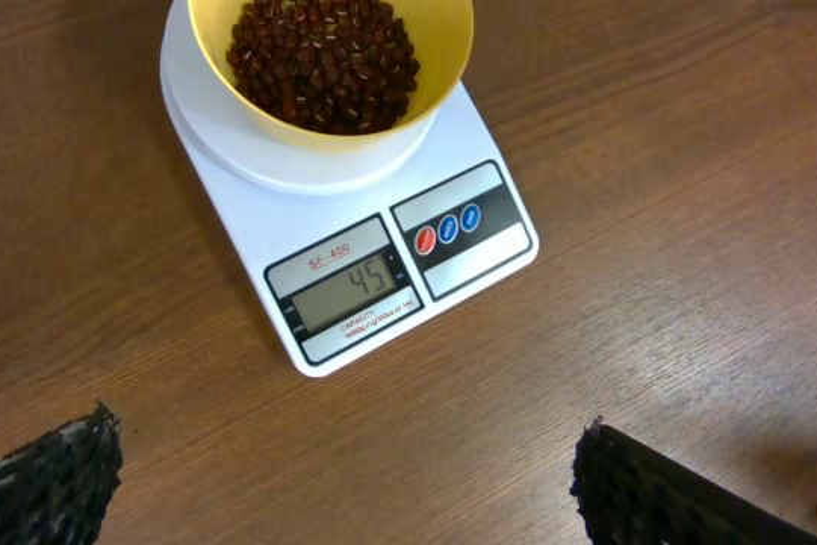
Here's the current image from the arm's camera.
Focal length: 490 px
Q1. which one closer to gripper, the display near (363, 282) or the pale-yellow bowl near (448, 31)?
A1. The display

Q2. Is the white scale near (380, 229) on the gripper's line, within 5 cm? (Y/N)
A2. Y

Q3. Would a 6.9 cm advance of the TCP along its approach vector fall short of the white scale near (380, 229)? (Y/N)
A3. Y

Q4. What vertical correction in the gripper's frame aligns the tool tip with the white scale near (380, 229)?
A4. Down 2.1 cm

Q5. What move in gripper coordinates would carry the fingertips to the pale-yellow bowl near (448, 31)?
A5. Right 4.3 cm, up 7.3 cm, forward 18.2 cm

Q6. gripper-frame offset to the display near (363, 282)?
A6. Right 0.4 cm, down 4.4 cm, forward 15.6 cm

